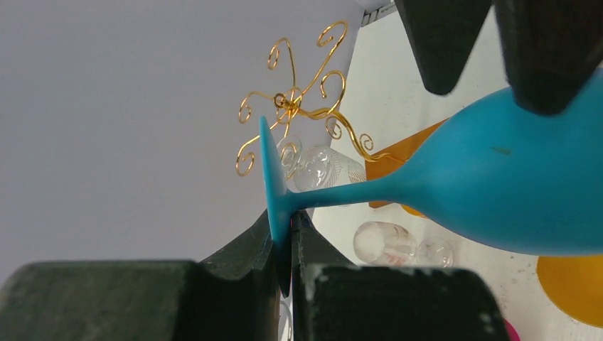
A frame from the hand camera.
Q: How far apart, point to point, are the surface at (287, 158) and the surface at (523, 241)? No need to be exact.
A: I get 27cm.
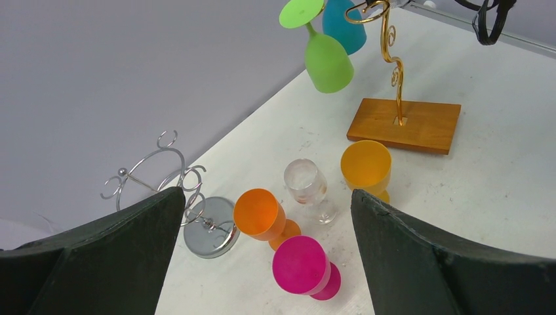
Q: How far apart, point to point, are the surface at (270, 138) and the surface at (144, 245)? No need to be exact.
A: I get 67cm.
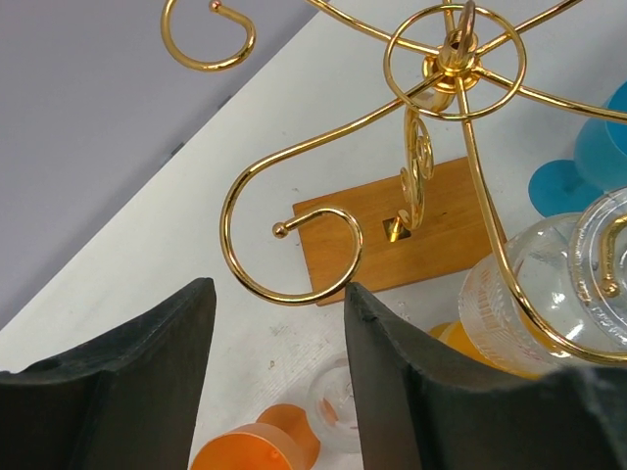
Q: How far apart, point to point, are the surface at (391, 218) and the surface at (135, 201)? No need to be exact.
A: I get 33cm.
